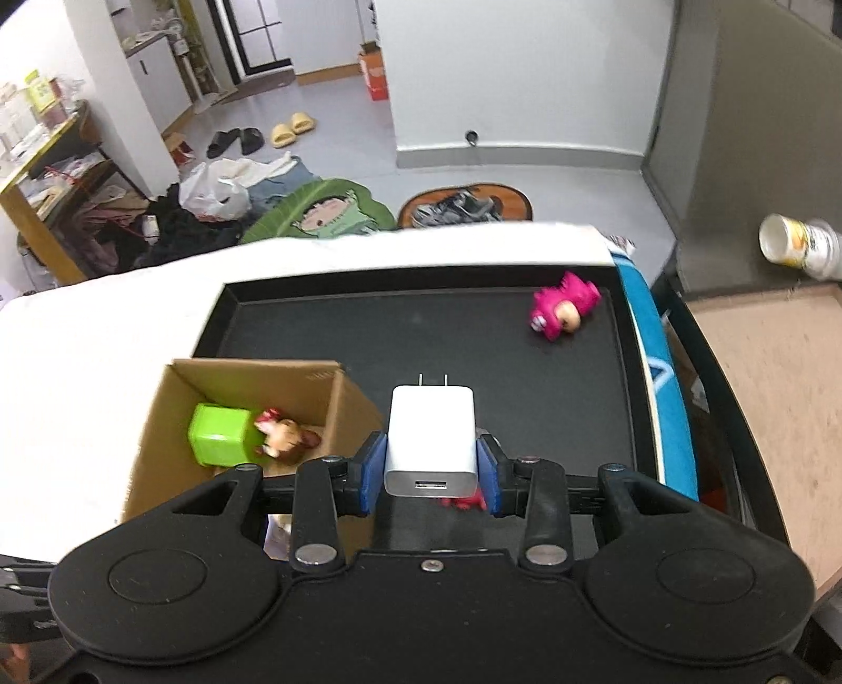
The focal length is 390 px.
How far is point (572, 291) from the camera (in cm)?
33.3
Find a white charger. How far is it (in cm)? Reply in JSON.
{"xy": [430, 439], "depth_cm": 13.1}
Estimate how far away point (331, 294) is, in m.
0.405
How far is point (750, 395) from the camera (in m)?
0.310
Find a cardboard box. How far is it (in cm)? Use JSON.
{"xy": [158, 422], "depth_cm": 24.3}
